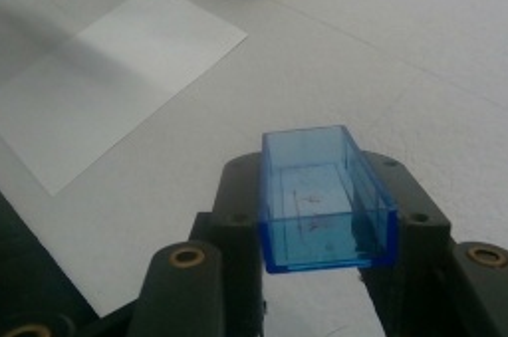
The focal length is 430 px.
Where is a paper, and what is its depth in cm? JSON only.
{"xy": [108, 76], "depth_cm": 27.0}
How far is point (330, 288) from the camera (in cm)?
17.8
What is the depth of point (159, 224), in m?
0.206
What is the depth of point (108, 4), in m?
0.311
